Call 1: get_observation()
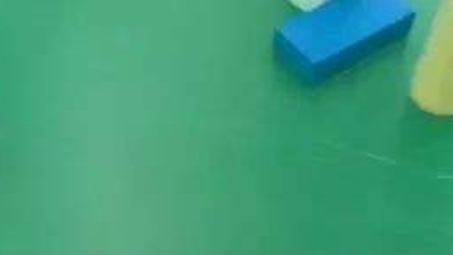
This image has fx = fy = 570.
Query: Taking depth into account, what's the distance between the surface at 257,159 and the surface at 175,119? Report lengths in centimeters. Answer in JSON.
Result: {"estimate_cm": 4.4}
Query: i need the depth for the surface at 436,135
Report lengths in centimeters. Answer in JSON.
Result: {"estimate_cm": 26.2}
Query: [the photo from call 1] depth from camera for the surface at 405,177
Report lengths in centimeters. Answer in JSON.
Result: {"estimate_cm": 24.8}
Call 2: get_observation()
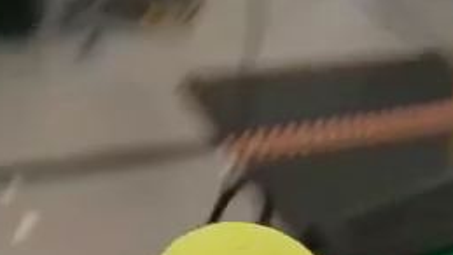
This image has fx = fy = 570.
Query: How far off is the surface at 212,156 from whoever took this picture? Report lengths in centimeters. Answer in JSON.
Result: {"estimate_cm": 193.5}
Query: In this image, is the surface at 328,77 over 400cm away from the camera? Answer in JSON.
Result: {"estimate": false}
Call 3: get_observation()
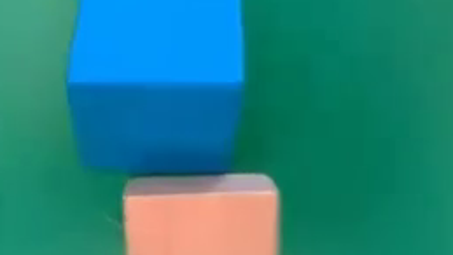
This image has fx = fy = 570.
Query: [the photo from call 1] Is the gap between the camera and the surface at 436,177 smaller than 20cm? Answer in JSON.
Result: {"estimate": false}
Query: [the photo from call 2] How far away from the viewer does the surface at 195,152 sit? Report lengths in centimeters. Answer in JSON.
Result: {"estimate_cm": 193.6}
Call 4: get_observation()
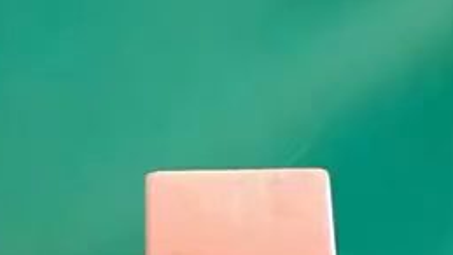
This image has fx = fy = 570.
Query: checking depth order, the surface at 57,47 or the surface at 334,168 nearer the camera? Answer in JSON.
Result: {"estimate": "surface at 57,47"}
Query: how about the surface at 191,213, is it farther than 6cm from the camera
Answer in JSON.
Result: {"estimate": true}
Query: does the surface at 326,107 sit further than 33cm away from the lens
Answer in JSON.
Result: {"estimate": false}
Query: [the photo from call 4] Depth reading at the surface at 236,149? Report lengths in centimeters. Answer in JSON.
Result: {"estimate_cm": 19.0}
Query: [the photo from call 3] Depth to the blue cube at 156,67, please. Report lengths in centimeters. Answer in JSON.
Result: {"estimate_cm": 9.7}
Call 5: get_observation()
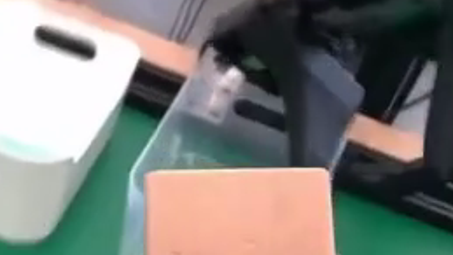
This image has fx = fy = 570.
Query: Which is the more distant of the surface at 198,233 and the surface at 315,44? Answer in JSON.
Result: {"estimate": "surface at 315,44"}
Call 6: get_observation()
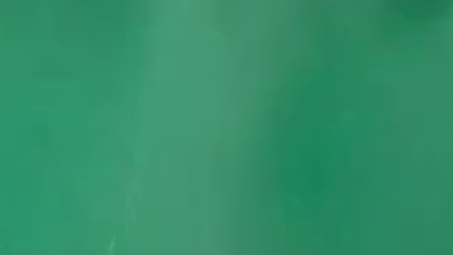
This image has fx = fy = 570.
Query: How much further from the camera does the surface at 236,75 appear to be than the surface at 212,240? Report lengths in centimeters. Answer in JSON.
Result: {"estimate_cm": 4.9}
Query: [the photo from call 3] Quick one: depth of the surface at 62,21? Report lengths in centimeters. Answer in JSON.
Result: {"estimate_cm": 11.9}
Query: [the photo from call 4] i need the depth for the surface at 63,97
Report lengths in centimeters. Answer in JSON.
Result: {"estimate_cm": 16.7}
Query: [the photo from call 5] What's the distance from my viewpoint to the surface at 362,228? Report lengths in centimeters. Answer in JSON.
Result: {"estimate_cm": 51.7}
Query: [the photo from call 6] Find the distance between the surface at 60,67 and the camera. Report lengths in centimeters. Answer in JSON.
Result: {"estimate_cm": 25.7}
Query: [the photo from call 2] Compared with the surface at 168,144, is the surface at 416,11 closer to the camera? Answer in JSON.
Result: {"estimate": false}
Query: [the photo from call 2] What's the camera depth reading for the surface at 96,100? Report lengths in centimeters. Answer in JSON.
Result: {"estimate_cm": 205.5}
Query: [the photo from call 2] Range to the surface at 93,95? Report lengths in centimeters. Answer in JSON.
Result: {"estimate_cm": 208.1}
